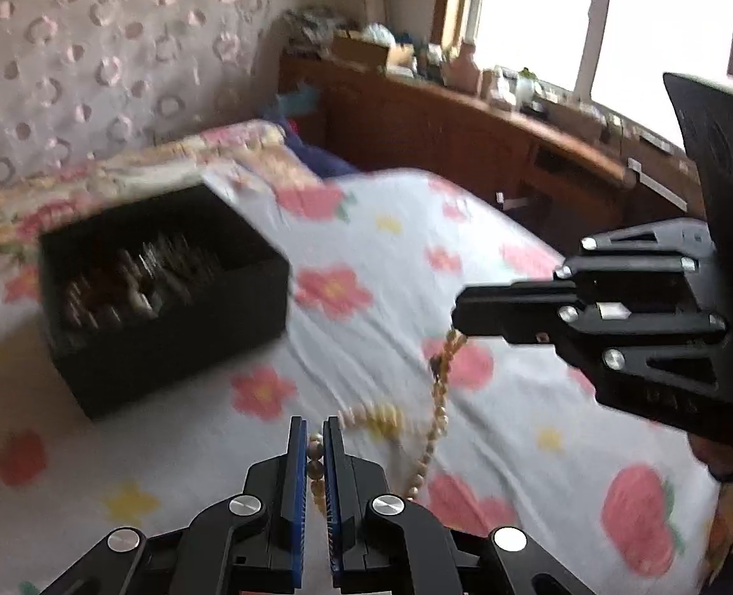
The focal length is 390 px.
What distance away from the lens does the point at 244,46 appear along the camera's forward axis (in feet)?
5.576

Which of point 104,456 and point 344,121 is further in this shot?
point 344,121

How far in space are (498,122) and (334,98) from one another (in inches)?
34.63

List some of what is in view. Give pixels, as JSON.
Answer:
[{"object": "necklace", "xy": [438, 418]}]

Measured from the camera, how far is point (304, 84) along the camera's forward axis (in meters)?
1.839

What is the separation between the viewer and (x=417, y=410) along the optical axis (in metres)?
0.207

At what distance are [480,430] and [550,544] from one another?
0.077 meters

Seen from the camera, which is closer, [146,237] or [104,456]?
[104,456]

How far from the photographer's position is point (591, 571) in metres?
0.142

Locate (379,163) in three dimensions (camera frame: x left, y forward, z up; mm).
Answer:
(-71, 1708, 607)

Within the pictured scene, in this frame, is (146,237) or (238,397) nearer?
(238,397)

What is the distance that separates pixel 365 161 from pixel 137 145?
1160 millimetres

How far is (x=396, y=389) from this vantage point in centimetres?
21.6

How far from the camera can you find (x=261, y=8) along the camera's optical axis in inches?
63.62

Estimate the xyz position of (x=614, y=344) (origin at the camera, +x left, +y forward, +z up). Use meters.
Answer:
(-0.082, 0.109, -0.013)

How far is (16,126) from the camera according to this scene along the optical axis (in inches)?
43.59

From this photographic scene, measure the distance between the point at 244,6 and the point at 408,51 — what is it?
0.878m

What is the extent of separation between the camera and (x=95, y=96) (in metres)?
1.342
